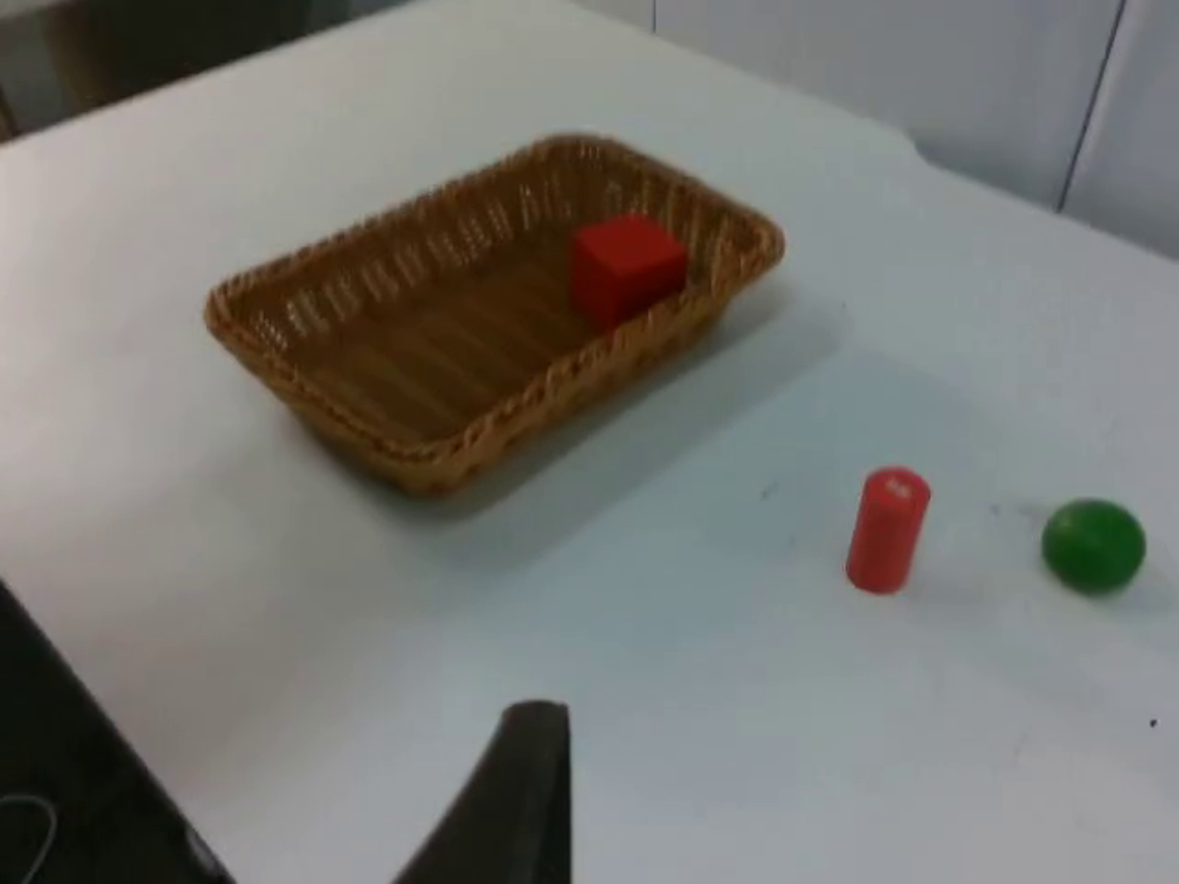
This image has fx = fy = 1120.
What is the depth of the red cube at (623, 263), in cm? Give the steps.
True size ≈ 6.6 cm
Edge pixels: (572, 293), (670, 237)
Size in the image = √((670 - 572)² + (293 - 237)²) = 113 px
Distance = focal length × true size / size in the image = 1120 × 6.6 / 113 = 65.4 cm
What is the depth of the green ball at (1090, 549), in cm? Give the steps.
True size ≈ 4.3 cm
Edge pixels: (1067, 585), (1119, 506)
Size in the image = √((1119 - 1067)² + (585 - 506)²) = 95 px
Distance = focal length × true size / size in the image = 1120 × 4.3 / 95 = 50.7 cm
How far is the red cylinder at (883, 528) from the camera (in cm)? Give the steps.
True size ≈ 2.6 cm
Edge pixels: (857, 521), (916, 538)
Size in the image = √((916 - 857)² + (538 - 521)²) = 61 px
Distance = focal length × true size / size in the image = 1120 × 2.6 / 61 = 47.7 cm
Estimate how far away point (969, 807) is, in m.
0.45
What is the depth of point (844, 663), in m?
0.50
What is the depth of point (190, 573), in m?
0.55
